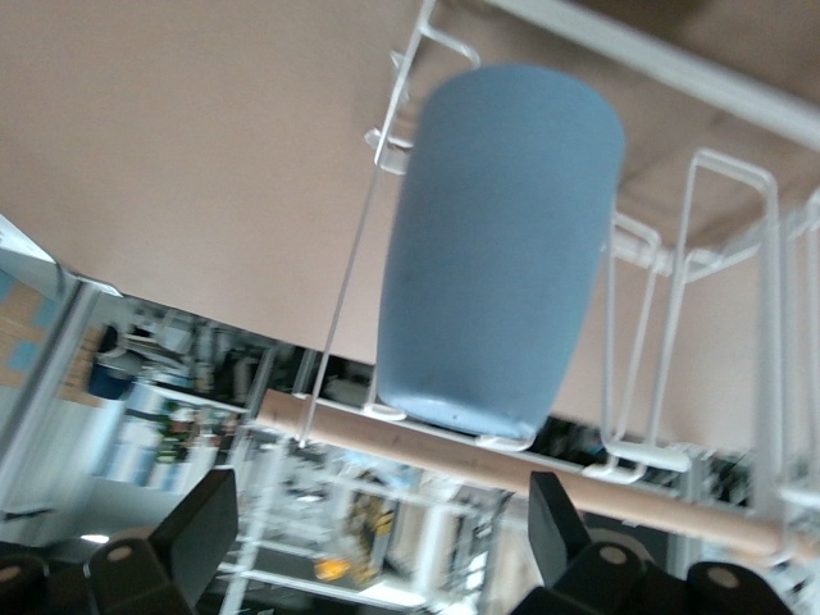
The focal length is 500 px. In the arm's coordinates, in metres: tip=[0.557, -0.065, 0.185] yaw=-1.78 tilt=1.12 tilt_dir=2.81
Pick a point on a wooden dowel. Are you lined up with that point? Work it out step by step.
Wooden dowel: at (436, 449)
Going straight down, the gripper lands at: (490, 77)
Gap right in the picture ≈ 0.013 m, ignoring height (the point only appears left of the landing spot because of the viewpoint)
Gap up in the picture ≈ -0.020 m
Picture right, in the arm's axes = (cos(yaw), sin(yaw)) = (cos(-1.78), sin(-1.78)) = (-0.208, -0.978)
Picture up, in the arm's axes = (-sin(yaw), cos(yaw)) = (0.978, -0.208)
Move = gap right × picture right + gap up × picture up = 0.013 × (-0.208, -0.978) + (-0.020) × (0.978, -0.208) = (-0.022, -0.009) m
New position = tip + move = (0.557, -0.065) + (-0.022, -0.009) = (0.535, -0.074) m
Distance to move = √((-0.022)² + (-0.009)²) = 0.024 m
Lined up (within 0.02 m)? 0.024 ≥ 0.02, so no
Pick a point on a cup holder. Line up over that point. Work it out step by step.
Cup holder: at (770, 333)
Going straight down, the gripper lands at: (490, 77)
Gap right in the picture ≈ 0.151 m
Gap up in the picture ≈ -0.039 m
Picture right, in the arm's axes = (cos(yaw), sin(yaw)) = (cos(-1.78), sin(-1.78)) = (-0.208, -0.978)
Picture up, in the arm's axes = (-sin(yaw), cos(yaw)) = (0.978, -0.208)
Move = gap right × picture right + gap up × picture up = 0.151 × (-0.208, -0.978) + (-0.039) × (0.978, -0.208) = (-0.070, -0.140) m
New position = tip + move = (0.557, -0.065) + (-0.070, -0.140) = (0.487, -0.205) m
Distance to move = √((-0.070)² + (-0.140)²) = 0.157 m
Lined up already (within 0.02 m)? 0.157 ≥ 0.02, so no
